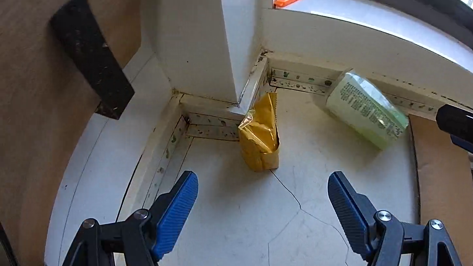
If the image is given a quarter turn counterclockwise, would the crumpled yellow wrapper at pixel 259,134 end up above or below the green can at pixel 367,108?
A. above
B. below
Answer: B
If a plate must go to the right of both the green can at pixel 367,108 and the crumpled yellow wrapper at pixel 259,134 in the image, which one must it go beside, the crumpled yellow wrapper at pixel 259,134 or the green can at pixel 367,108?
A. the green can
B. the crumpled yellow wrapper
Answer: A
